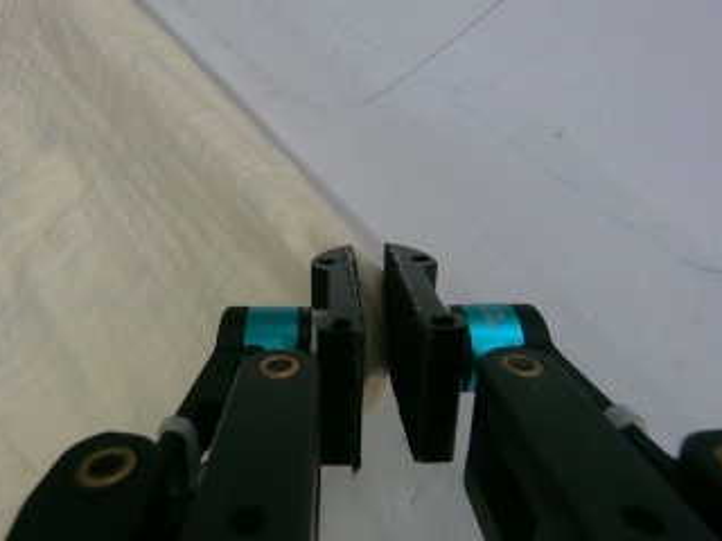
Work out how far the spot at pixel (639, 300) is from the camera's viewpoint.
a) 14 cm
b) 27 cm

a) 14 cm

So how far away from us is the spot at pixel (481, 147) in this picture?
a) 10 cm
b) 16 cm

b) 16 cm

Checking: how far is the spot at pixel (481, 147) from the spot at pixel (639, 300)?
a) 13 cm
b) 6 cm

b) 6 cm

